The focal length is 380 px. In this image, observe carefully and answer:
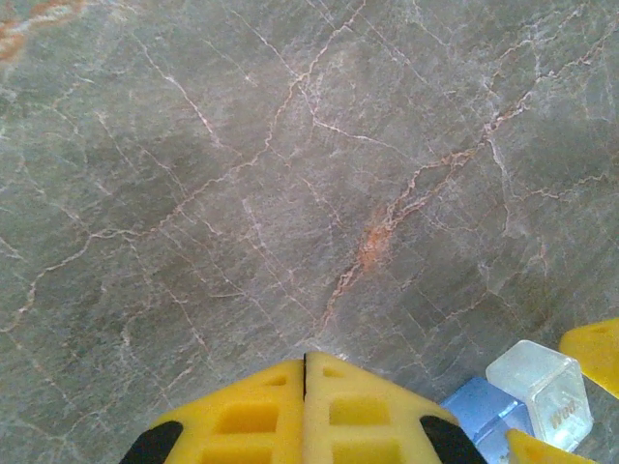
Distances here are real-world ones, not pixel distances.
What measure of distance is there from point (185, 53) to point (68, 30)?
0.087 ft

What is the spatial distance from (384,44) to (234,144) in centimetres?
5.9

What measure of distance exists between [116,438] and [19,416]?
0.025 m

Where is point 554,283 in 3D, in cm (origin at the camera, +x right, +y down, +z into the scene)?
(11.2, 2.3, 16.9)

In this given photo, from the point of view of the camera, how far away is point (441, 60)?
12.9 centimetres

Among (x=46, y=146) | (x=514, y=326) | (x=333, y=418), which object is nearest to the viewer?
(x=333, y=418)

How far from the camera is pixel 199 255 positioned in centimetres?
10.8

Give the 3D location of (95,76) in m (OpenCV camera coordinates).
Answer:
(-0.051, -0.038, 0.092)

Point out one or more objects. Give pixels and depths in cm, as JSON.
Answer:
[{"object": "containers", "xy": [538, 391], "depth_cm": 13.7}]

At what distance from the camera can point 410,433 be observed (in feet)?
0.185

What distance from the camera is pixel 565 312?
17.5 centimetres

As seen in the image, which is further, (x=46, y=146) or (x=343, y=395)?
(x=46, y=146)

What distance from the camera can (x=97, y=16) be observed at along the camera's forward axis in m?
0.090

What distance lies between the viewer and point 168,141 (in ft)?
0.329

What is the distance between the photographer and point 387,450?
0.055 metres

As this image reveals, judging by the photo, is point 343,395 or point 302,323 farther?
point 302,323

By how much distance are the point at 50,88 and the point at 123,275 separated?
0.049 metres

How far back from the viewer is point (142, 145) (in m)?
0.098
